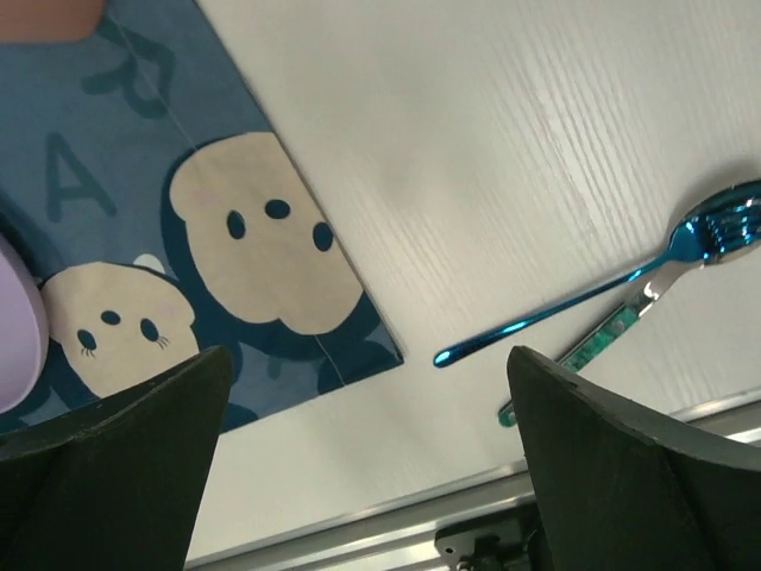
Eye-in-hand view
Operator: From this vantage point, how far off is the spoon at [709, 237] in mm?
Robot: 251 mm
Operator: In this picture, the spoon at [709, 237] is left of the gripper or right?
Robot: right
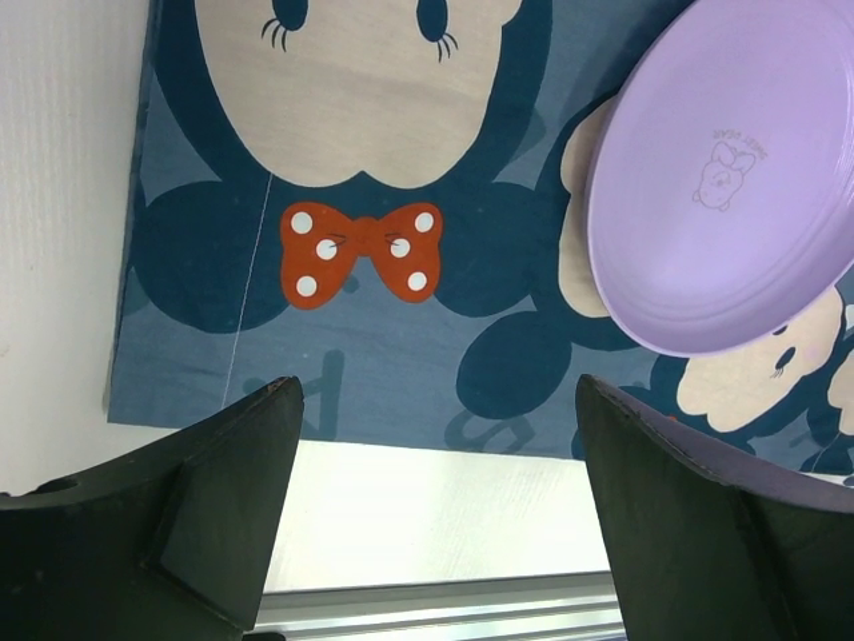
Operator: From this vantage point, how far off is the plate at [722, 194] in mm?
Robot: 283 mm
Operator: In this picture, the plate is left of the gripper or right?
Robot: right
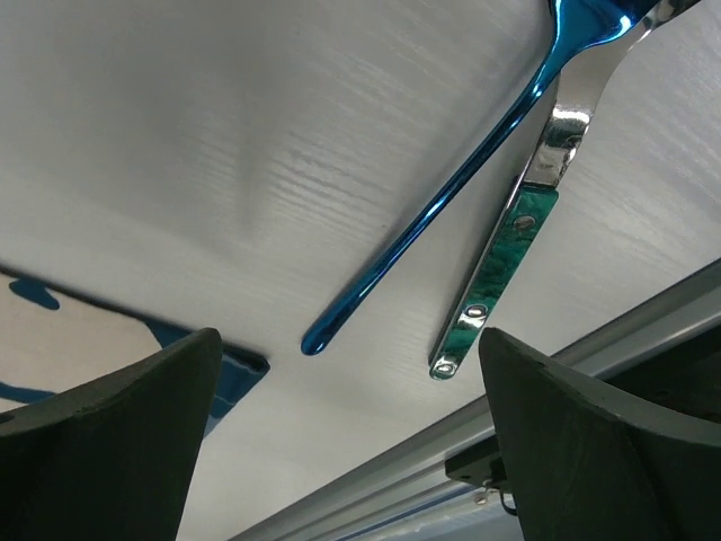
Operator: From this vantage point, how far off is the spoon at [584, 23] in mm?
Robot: 99 mm
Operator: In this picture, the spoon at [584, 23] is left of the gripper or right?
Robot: right
